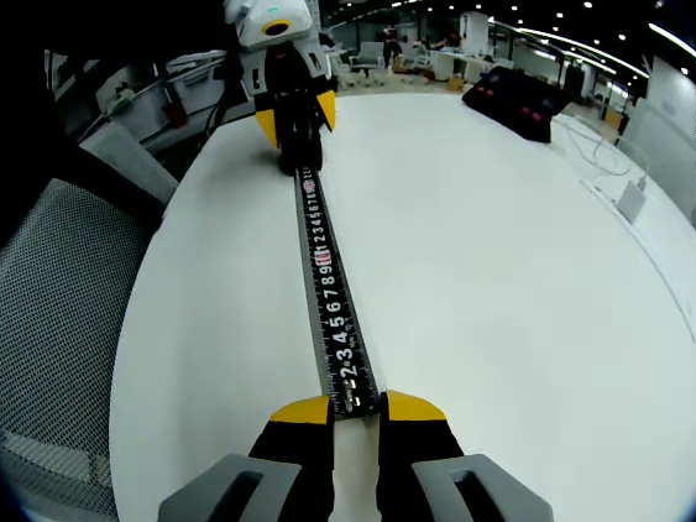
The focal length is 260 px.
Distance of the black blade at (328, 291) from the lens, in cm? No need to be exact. around 16 centimetres
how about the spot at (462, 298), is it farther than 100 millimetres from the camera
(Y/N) Y
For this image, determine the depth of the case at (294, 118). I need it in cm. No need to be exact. around 25 centimetres
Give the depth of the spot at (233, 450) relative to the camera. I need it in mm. around 107 millimetres
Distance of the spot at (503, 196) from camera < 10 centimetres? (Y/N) N
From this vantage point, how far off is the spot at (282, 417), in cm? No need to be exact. around 8 centimetres
